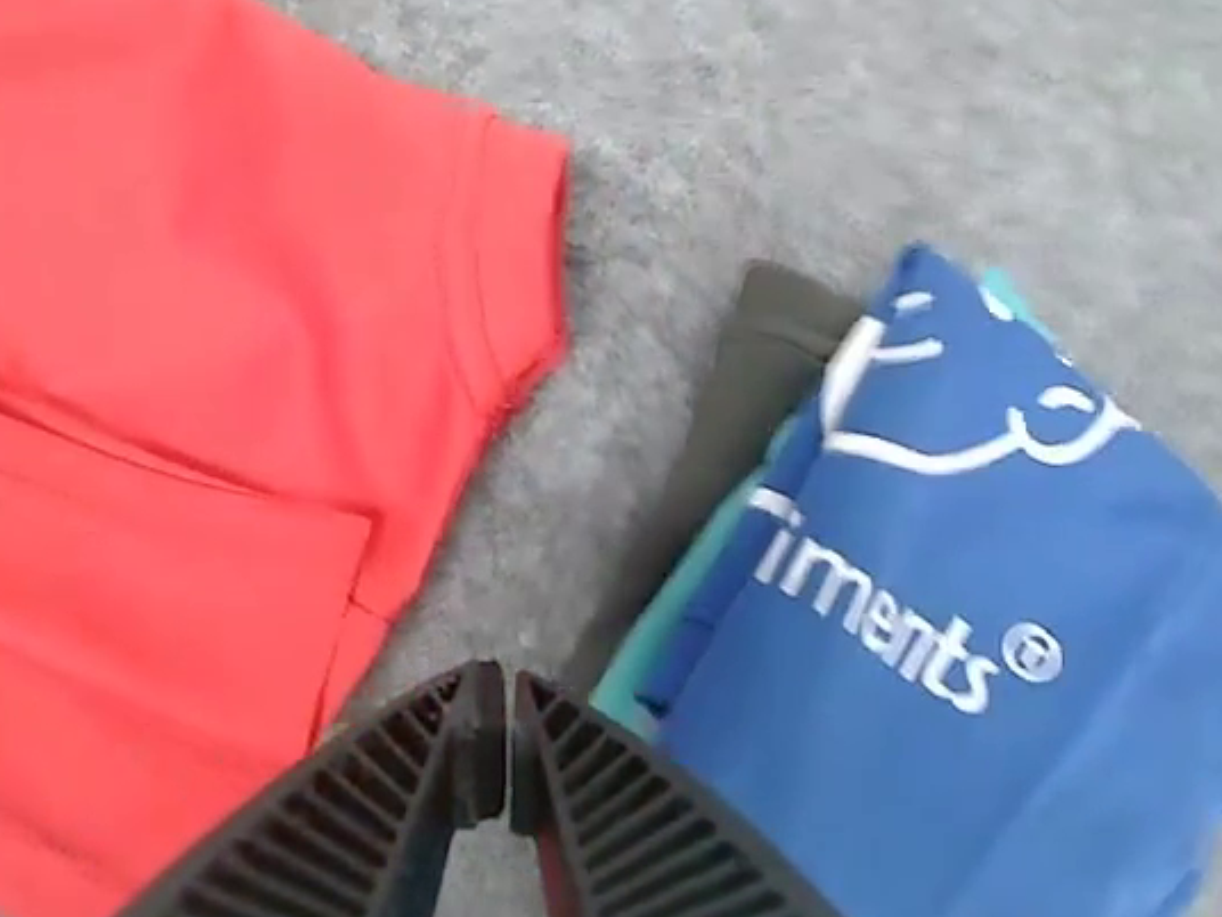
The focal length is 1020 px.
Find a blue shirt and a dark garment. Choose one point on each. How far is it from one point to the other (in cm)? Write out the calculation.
Blue shirt: at (970, 662), depth: about 22.5 cm
Dark garment: at (787, 327), depth: about 26.4 cm
Offset across the image: about 8.6 cm
Depth offset = 26.4 - 22.5 = 3.9 cm
Straight-line distance = sqrt(offset across the image^2 + depth offset^2) = sqrt(8.6^2 + 3.9^2) = 9.4 cm
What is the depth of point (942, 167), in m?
0.306
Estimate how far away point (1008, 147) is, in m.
0.314
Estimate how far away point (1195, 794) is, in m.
0.233
